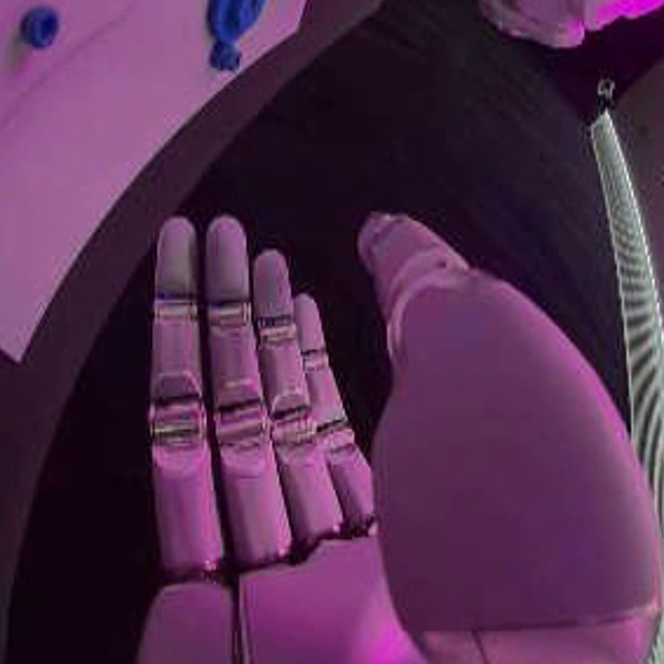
Ranking the point at [167, 160] and the point at [620, 95] by distance from the camera, which comes out farther?
point at [620, 95]
Looking at this photo, what's the depth of the point at [620, 106]? [inches]
64.9
Please report the distance between the lens and the point at [188, 66]. [inches]
8.1
How far does the point at [137, 193] lie from the point of view of this shot? [inches]
9.8
